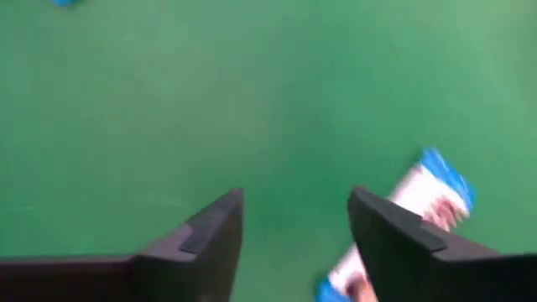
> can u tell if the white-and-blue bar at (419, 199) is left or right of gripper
right
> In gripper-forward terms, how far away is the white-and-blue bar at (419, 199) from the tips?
0.022 m
